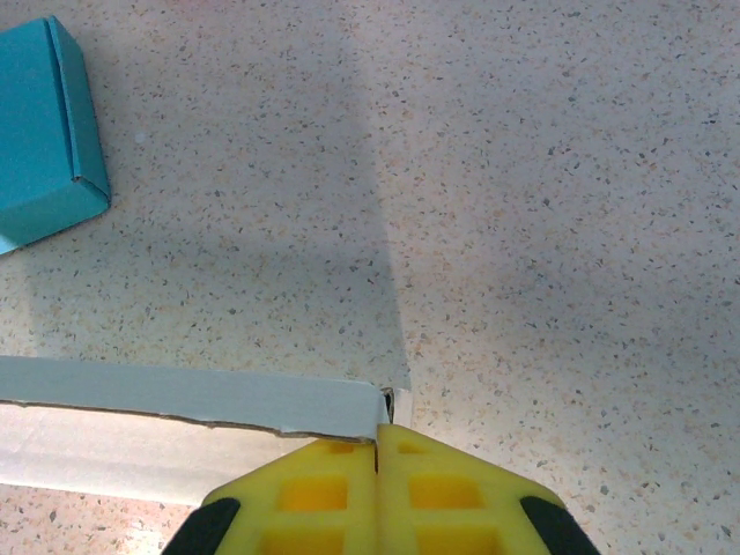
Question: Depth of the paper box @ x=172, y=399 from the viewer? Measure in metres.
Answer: 0.091

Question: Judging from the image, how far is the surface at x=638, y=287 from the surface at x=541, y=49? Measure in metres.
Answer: 0.154

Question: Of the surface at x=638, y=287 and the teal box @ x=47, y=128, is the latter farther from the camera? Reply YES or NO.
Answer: YES

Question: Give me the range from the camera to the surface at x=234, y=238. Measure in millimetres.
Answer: 262

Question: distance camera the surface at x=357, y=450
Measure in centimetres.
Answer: 7.9

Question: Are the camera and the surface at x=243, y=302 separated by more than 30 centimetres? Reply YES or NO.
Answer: NO

